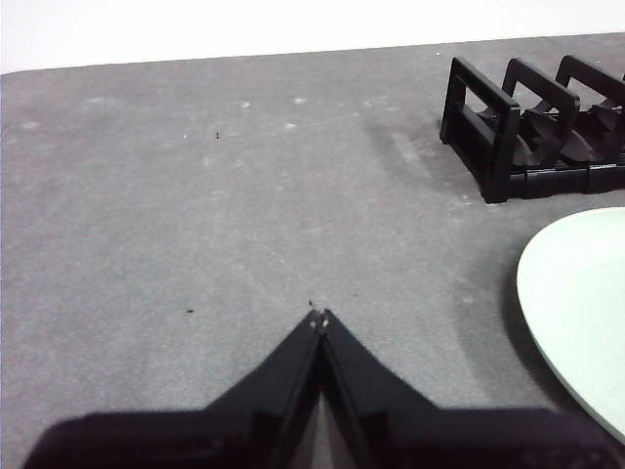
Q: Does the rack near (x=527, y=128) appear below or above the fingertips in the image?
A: The rack near (x=527, y=128) appears above the fingertips in the image.
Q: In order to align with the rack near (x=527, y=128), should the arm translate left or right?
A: Right, no doubt.
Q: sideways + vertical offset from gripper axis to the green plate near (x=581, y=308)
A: Move 14.6 cm right and 5.4 cm down.
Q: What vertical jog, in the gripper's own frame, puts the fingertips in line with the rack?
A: Shift 2.4 cm up to line up.
